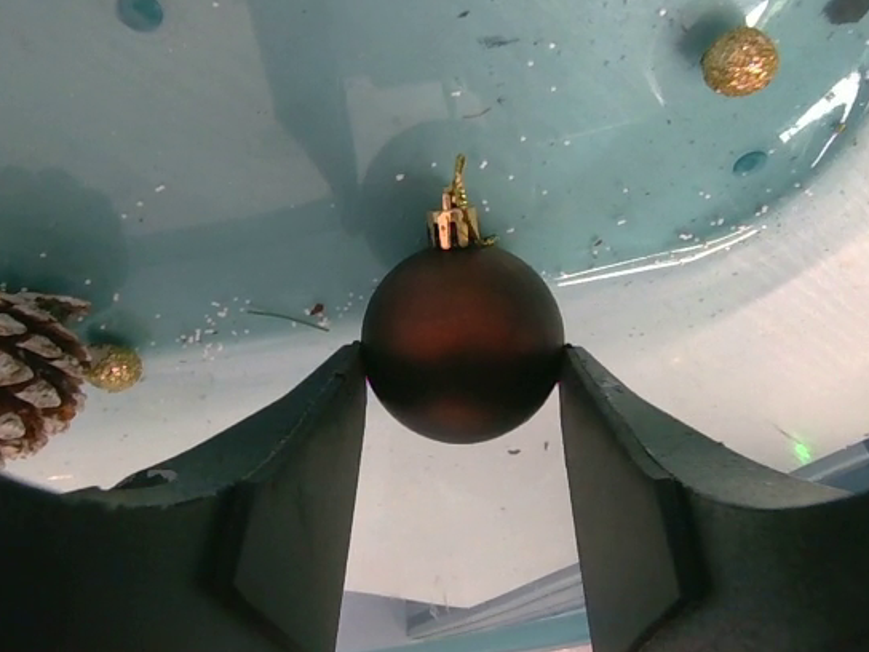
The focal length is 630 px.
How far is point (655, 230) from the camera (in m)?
0.165
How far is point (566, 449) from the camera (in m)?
0.137
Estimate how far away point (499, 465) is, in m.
0.265
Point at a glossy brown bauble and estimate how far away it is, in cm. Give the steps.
Pixel: (462, 329)
Endpoints: (365, 345), (563, 345)
Size in pixels = 563 - 365 = 198 px
Actual size ≈ 4.4 cm
Distance = focal length × actual size / size in pixels = 630 × 4.4 / 198 = 14.0 cm
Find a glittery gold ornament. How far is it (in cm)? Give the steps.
Pixel: (743, 61)
Endpoints: (723, 35), (756, 90)
Size in pixels = √((756 - 723)² + (90 - 35)²) = 64 px
Actual size ≈ 1.2 cm
Distance = focal length × actual size / size in pixels = 630 × 1.2 / 64 = 11.8 cm
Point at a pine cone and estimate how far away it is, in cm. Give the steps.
Pixel: (23, 366)
Endpoints: (23, 293), (23, 456)
Size in pixels = 456 - 293 = 163 px
Actual size ≈ 3.8 cm
Distance = focal length × actual size / size in pixels = 630 × 3.8 / 163 = 14.7 cm
